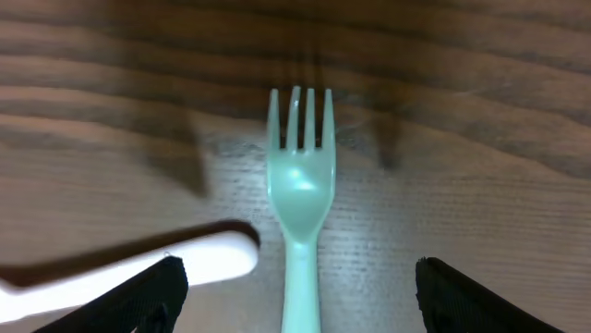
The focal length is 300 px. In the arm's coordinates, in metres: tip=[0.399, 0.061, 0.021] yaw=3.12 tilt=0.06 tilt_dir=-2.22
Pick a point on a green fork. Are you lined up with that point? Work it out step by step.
Green fork: pixel (300, 198)
Going straight down, the gripper lands at: (293, 227)
Gap right in the picture ~ 0.003 m
Gap up in the picture ~ 0.013 m
Picture right, in the arm's axes = (cos(yaw), sin(yaw)) = (cos(3.12), sin(3.12)) = (-1.000, 0.022)
Picture up, in the arm's axes = (-sin(yaw), cos(yaw)) = (-0.022, -1.000)
Move = gap right * picture right + gap up * picture up = 0.003 * (-1.000, 0.022) + 0.013 * (-0.022, -1.000) = (-0.003, -0.013) m
Target = tip + move = (0.399, 0.061) + (-0.003, -0.013) = (0.396, 0.048) m
Length of the move = sqrt((-0.003)**2 + (-0.013)**2) = 0.013 m
Lined up (within 0.02 m)? 0.013 < 0.02, so yes
